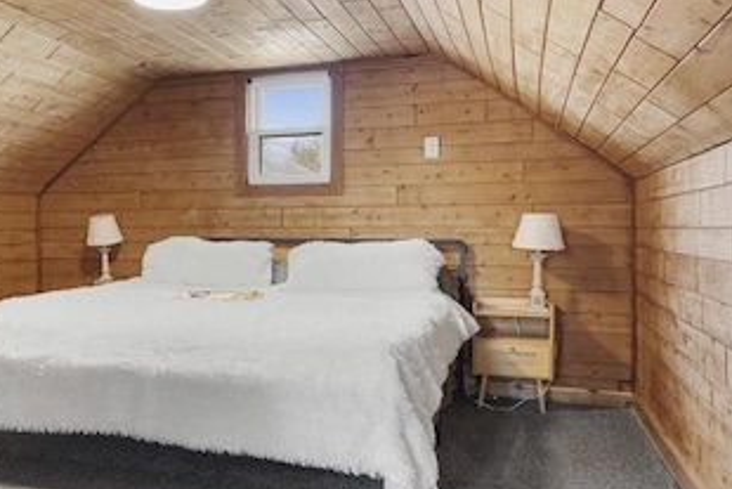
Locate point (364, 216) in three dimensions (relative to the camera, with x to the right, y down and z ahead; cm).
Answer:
(-3, -18, 459)

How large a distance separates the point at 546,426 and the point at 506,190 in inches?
52.5

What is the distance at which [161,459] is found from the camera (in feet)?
9.75

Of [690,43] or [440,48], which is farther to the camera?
[440,48]

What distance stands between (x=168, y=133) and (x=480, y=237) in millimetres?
2098

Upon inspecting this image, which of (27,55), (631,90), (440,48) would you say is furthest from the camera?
(440,48)

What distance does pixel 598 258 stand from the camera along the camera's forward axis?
4320 mm

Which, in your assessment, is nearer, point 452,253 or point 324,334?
point 324,334

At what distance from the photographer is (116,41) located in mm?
3632

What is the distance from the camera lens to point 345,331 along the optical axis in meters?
2.68

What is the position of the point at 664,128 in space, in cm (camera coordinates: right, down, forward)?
(97, -40, 274)

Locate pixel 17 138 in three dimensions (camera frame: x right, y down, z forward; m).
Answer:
(-2.10, -0.65, 4.09)

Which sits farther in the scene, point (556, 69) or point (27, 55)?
point (27, 55)

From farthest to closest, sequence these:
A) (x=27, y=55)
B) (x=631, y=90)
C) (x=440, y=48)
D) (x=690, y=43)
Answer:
(x=440, y=48)
(x=27, y=55)
(x=631, y=90)
(x=690, y=43)

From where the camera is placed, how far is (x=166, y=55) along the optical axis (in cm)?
408

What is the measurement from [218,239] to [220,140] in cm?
65

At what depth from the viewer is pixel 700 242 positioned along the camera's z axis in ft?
9.22

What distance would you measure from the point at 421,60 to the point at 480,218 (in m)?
0.99

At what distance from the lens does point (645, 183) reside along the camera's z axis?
3.92 meters

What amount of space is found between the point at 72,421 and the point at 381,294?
1769mm

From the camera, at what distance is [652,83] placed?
2.27 m

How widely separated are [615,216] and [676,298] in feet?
3.77

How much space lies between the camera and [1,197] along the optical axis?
15.1 feet
